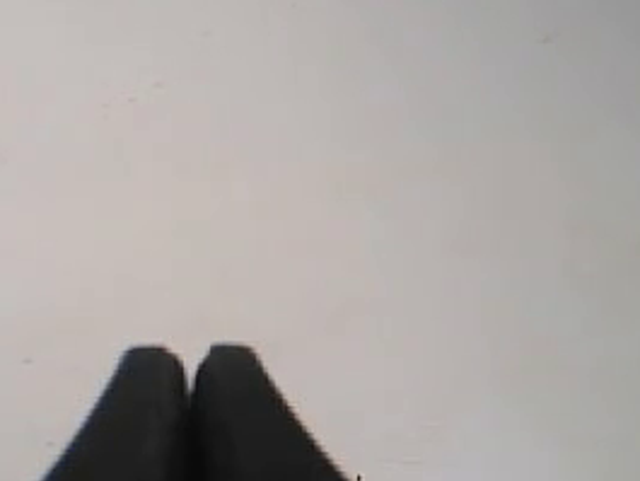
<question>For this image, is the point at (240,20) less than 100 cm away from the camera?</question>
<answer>yep</answer>
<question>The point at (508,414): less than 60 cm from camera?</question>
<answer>yep</answer>
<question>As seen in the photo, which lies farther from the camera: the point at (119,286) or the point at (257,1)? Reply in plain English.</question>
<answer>I think the point at (257,1).</answer>
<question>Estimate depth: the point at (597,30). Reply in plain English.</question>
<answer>51.4 cm or so.</answer>
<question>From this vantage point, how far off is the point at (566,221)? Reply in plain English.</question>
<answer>Depth: 42.1 cm.</answer>
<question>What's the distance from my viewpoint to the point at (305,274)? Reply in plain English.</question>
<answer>Depth: 40.7 cm.</answer>
